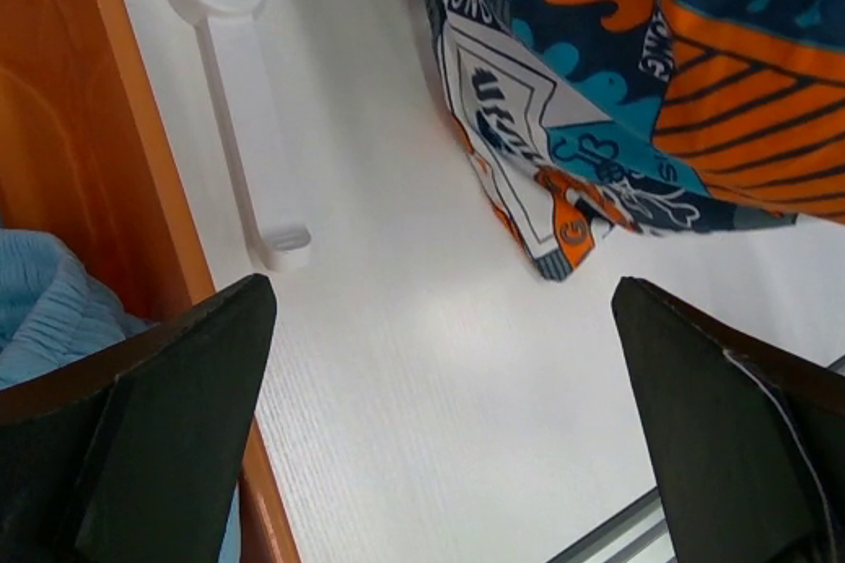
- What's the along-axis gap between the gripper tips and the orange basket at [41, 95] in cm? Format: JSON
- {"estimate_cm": 17.0}
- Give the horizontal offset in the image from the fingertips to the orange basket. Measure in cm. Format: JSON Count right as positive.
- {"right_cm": -21.1}
